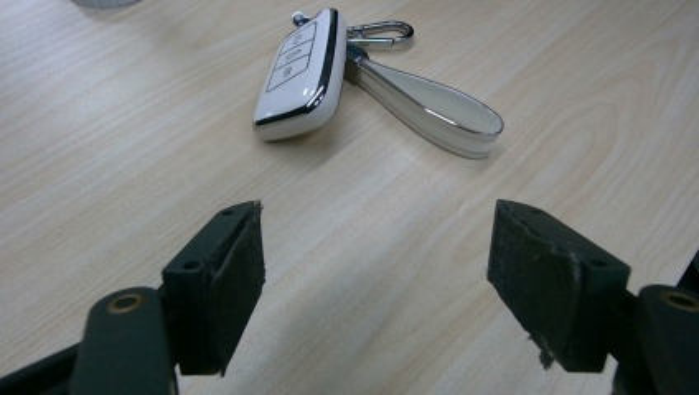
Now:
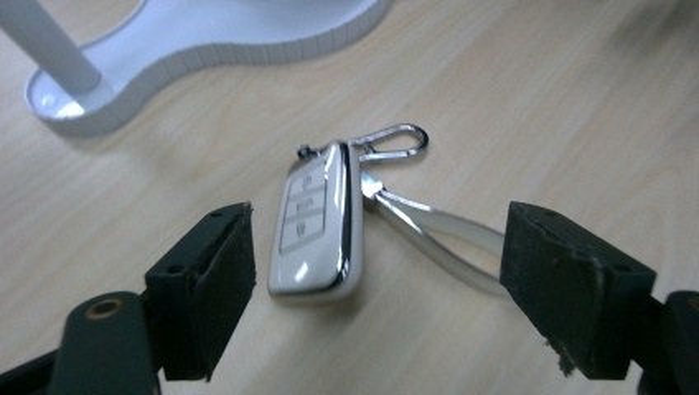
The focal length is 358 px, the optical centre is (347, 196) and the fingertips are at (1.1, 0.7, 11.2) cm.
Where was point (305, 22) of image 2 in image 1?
out of view
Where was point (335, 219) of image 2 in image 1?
[318, 58]
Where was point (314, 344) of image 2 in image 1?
[288, 177]
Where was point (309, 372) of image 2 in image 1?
[280, 196]
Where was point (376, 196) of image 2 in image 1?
[360, 61]
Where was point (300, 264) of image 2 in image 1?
[283, 96]
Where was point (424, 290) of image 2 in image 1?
[395, 144]
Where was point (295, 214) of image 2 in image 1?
[284, 63]
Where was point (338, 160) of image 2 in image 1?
[328, 19]
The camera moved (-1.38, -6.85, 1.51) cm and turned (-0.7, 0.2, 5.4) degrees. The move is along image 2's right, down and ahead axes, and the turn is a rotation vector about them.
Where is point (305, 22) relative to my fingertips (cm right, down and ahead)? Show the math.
Same point in image 1: out of view, so can't triangulate
Estimated depth ≈ 21.6 cm
Right of the camera = (x - centre x) · depth / focal length = (305 - 347) · 21.6 / 358 = -2.5 cm
Down from the camera = (y - centre y) · depth / focal length = (22 - 196) · 21.6 / 358 = -10.5 cm
From the fingertips = (right, down, depth) - fingertips = (-2.5, -10.5, 21.6) - (1.1, 0.7, 11.2) = (-3.6, -11.2, 10.4) cm
Would closing now pinch that exact spot? no
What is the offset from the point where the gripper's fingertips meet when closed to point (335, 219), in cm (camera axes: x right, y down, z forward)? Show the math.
Same point in image 1: (318, 58)
Lens distortion: small
Without the rotation = (318, 58) rotated by (0.7, -0.2, -5.4) degrees = (303, 56)
Shift in y = 56 - 219 = -163 px
Pixels from centre = 56 - 196 = -140 px
Depth = (focal length · move down - pixels from centre · move ahead) / shift = (358 · (-6.85) - (-140) · 1.51) / (-163) = (-2452.3 - (-211.4)) / (-163) = -2240.9 / (-163) = 13.7 cm
Right of the camera = (x - centre x) · depth / focal length = (335 - 347) · 13.7 / 358 = -0.5 cm
Down from the camera = (y - centre y) · depth / focal length = (219 - 196) · 13.7 / 358 = 0.9 cm
From the fingertips = (right, down, depth) - fingertips = (-0.5, 0.9, 13.7) - (1.1, 0.7, 11.2) = (-1.6, 0.2, 2.5) cm
Would closing now pinch that exact spot? no
